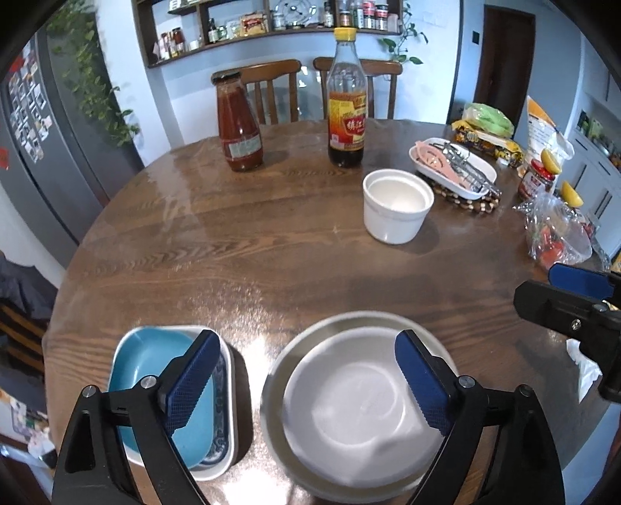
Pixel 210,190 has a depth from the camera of 37.6cm.
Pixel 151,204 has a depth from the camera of 37.5cm.
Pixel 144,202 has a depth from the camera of 38.2cm.
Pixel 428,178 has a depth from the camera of 36.1cm.
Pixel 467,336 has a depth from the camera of 20.4cm.
